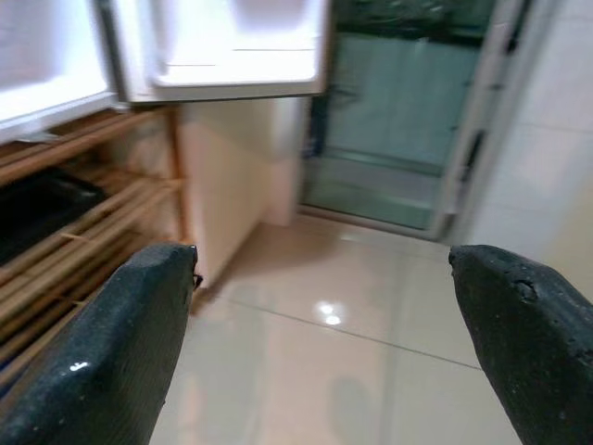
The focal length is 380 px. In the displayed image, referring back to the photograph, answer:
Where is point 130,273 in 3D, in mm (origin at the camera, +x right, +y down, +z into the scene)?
(-32, 11, 73)

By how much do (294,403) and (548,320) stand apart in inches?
35.80

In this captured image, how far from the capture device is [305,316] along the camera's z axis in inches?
42.46

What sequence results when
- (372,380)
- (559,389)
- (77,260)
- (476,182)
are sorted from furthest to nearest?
(476,182), (372,380), (77,260), (559,389)

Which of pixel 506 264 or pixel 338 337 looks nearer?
pixel 506 264

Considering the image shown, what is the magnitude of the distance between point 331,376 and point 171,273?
0.935 m

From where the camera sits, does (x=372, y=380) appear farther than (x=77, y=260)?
Yes

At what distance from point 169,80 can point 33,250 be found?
35.6 centimetres

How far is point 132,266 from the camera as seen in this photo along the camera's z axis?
75 millimetres

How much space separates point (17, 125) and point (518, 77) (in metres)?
1.118

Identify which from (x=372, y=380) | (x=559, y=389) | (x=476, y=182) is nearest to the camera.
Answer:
(x=559, y=389)

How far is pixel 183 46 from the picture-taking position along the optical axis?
64.4 cm

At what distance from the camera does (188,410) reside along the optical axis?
2.786 feet

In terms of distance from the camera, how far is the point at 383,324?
106.2 cm

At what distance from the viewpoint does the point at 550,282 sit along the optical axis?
2.75 inches

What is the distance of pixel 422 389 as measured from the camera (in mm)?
905

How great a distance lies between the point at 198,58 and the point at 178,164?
27.4 cm

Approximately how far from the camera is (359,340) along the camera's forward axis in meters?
1.013

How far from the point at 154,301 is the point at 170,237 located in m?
0.924

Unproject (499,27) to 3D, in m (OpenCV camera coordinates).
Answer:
(0.548, -0.508, 1.018)

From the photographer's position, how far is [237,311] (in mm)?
1084

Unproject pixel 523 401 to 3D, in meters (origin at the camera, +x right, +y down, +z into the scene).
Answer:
(0.043, 0.036, 0.072)

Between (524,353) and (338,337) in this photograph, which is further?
(338,337)
